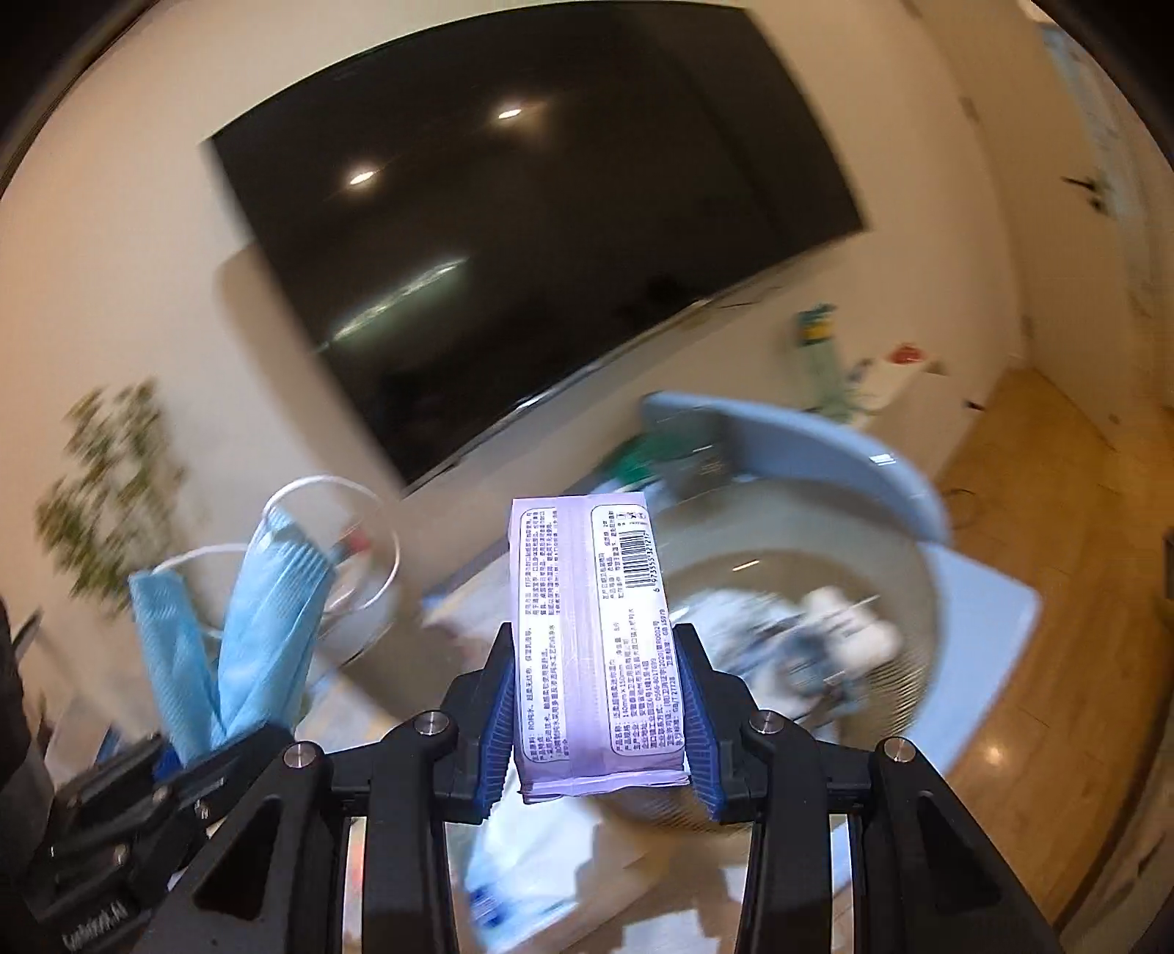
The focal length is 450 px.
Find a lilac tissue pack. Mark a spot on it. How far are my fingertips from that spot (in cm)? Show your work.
Where the fingertips would meet: pixel (595, 645), depth ≈ 12.9 cm
Lilac tissue pack: pixel (601, 723), depth ≈ 9.2 cm
Ahead = object depth - fingertip depth = 9.2 - 12.9 = -3.7 cm
Right of the fingertips ≈ 0.1 cm
Down from the fingertips ≈ 0.8 cm
Total distance = √(ahead² + right² + down²) = √((-3.7)² + 0.1² + 0.8²) = 3.8 cm
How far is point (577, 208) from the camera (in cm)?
44.8
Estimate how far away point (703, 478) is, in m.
0.428
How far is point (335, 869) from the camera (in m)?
0.048
